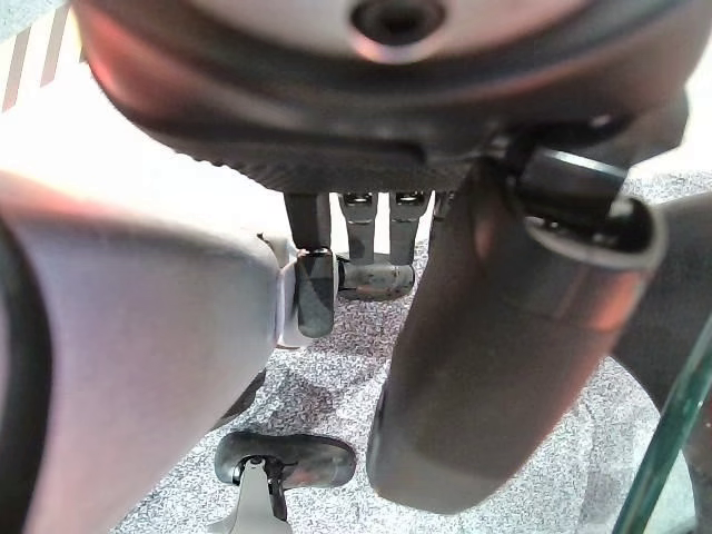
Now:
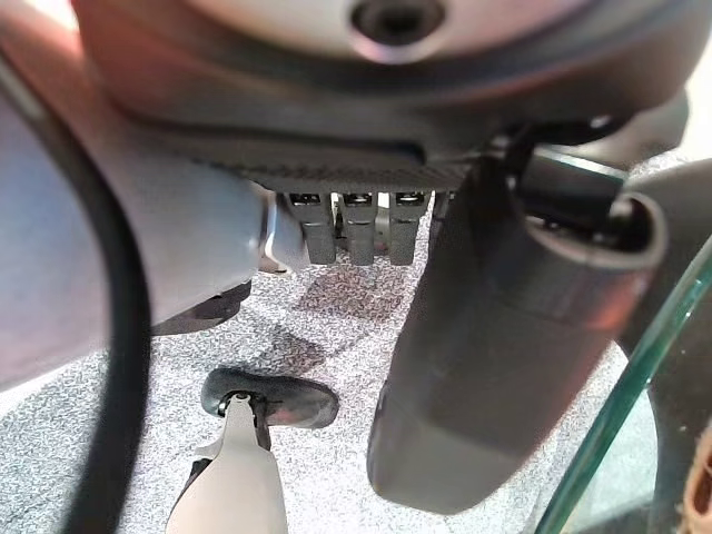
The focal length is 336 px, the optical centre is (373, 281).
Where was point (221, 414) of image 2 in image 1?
[236, 482]
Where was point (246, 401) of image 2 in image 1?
[260, 466]
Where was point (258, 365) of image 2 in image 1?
[270, 425]
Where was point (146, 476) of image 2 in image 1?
out of view
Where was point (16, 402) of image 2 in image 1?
hidden
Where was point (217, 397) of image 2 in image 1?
[231, 464]
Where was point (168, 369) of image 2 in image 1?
hidden
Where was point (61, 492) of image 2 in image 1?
out of view
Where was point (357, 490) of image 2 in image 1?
out of view
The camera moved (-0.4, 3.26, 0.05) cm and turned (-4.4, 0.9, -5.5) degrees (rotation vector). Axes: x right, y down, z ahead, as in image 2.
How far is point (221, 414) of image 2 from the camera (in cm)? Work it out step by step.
Match in image 1: (236, 482)
Lens distortion: small
Corrected for the turn = (236, 482) rotated by (4.4, -0.9, 5.5) degrees = (219, 436)
Shift in y = 436 − 414 = 22 px
Pixels from centre = 436 − 281 = 155 px
Depth = (focal length × move down − pixels from centre × move ahead) ÷ shift = (336 × 3.26 − 155 × 0.05) ÷ 22 = (1095.36 − 7.75) ÷ 22 = 1087.61 ÷ 22 = 49.4 cm
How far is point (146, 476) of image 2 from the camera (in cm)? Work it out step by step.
Match in image 1: out of view, so can't triangulate
Estimated depth ≈ 56.2 cm
